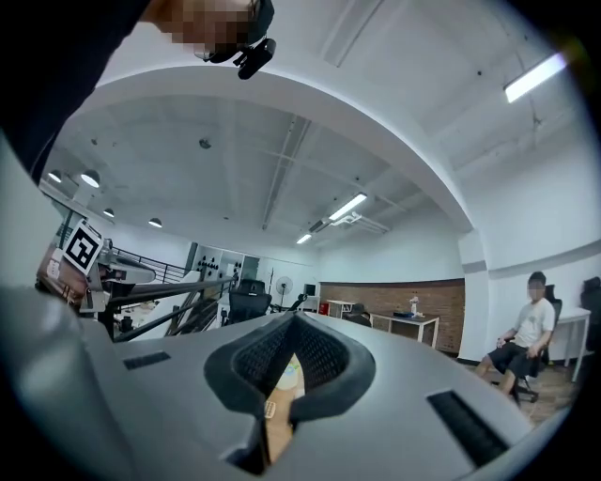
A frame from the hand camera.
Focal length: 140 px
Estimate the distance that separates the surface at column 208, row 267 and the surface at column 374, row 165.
725.2 centimetres
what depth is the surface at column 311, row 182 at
300.1 centimetres
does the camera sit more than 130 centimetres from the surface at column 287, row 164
yes
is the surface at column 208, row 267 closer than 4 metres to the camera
no
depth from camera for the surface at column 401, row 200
272.0 centimetres
